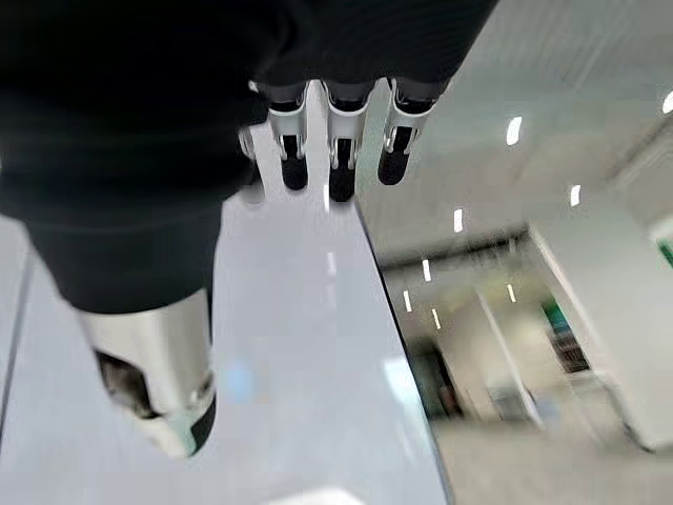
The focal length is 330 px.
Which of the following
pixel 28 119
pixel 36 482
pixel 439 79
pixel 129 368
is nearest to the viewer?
pixel 28 119

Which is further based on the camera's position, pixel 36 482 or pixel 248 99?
pixel 36 482

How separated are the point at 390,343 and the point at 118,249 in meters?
0.543

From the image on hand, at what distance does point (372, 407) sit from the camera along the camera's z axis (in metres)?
0.512

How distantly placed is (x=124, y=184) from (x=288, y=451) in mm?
510

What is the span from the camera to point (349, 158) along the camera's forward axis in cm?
18.1

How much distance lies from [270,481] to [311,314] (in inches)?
9.90

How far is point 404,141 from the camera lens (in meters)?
0.159

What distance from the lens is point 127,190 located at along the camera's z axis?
0.052 metres

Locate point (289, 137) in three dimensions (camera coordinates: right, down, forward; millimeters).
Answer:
(-15, -64, 163)

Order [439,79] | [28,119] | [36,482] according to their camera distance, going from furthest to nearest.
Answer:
[36,482], [439,79], [28,119]

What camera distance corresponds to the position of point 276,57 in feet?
0.206

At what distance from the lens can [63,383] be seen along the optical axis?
50.8 cm

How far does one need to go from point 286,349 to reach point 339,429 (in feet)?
0.476

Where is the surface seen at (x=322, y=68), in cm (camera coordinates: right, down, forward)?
(0.1, -4.7, 7.8)

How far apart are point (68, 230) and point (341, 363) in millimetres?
521

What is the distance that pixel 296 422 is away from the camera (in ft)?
1.636

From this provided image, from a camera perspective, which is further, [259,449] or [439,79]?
[259,449]

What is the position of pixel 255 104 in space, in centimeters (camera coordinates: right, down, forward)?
(-1.2, -3.0, 6.2)

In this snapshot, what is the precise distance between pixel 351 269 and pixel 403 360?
185 mm

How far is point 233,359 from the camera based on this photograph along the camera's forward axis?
21.18 inches

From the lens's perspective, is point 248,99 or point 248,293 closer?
point 248,99

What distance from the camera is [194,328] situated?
0.071 metres
